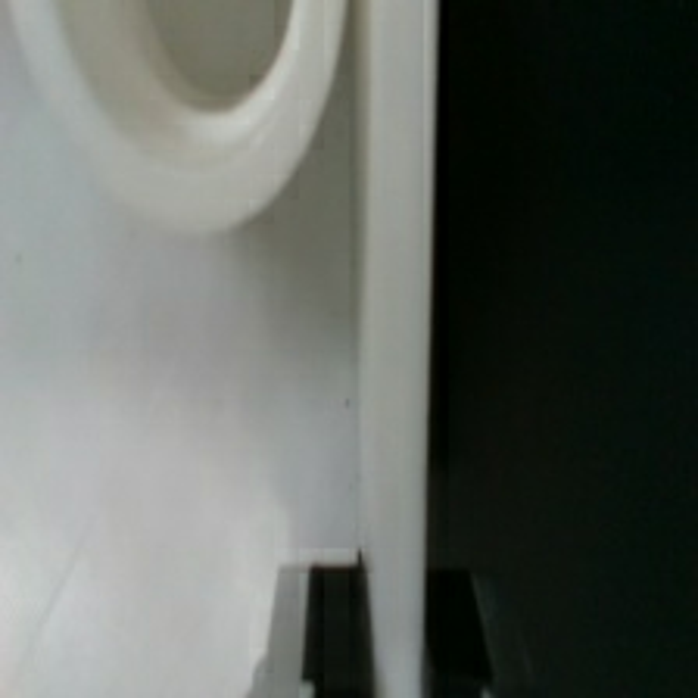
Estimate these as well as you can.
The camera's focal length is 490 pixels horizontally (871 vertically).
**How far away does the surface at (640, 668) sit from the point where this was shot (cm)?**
~12.0 centimetres

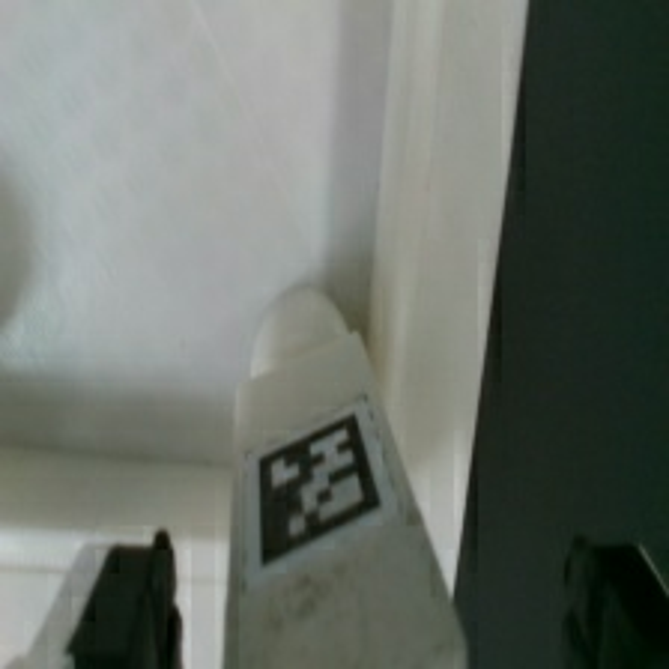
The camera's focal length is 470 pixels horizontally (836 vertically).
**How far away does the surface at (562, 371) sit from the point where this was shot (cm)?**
~16.2 centimetres

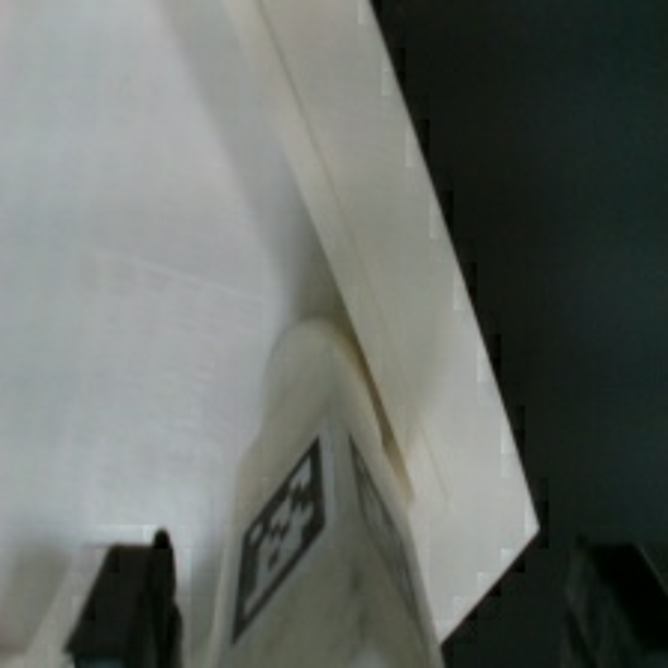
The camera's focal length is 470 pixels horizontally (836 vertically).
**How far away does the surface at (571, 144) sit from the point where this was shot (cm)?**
~14.4 centimetres

